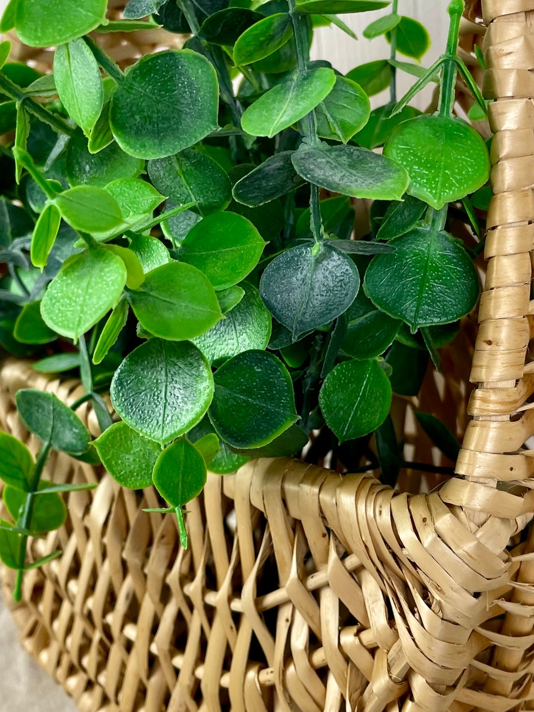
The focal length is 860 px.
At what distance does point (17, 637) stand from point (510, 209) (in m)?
0.63

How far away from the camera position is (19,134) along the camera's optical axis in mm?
410

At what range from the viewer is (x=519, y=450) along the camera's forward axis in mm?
366

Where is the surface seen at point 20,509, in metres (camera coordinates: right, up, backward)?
(-0.16, -0.10, -0.55)

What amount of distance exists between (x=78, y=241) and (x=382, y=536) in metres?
0.21

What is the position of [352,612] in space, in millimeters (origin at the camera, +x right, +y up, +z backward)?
(41, -123, -415)

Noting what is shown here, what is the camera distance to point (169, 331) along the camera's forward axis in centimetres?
33

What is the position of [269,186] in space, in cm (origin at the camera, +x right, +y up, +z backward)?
(0, 8, -38)

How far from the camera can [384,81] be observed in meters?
0.53

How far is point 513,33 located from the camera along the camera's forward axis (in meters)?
0.36

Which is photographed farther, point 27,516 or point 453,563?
point 27,516

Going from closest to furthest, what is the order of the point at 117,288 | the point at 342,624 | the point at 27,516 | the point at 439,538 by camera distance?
1. the point at 117,288
2. the point at 439,538
3. the point at 342,624
4. the point at 27,516

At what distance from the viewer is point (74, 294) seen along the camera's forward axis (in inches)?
12.5

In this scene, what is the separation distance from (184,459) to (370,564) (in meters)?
0.10

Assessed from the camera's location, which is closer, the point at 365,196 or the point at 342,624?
the point at 365,196

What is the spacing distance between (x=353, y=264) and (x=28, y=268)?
0.29 metres

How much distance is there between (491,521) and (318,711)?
0.16 meters

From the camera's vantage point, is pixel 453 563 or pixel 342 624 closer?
pixel 453 563

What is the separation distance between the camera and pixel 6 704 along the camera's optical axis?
2.36 feet

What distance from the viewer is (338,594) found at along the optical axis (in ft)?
1.36

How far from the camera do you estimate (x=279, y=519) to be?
431 millimetres

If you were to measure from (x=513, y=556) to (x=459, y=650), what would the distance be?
5cm

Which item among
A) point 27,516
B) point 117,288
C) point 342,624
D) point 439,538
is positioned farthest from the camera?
point 27,516
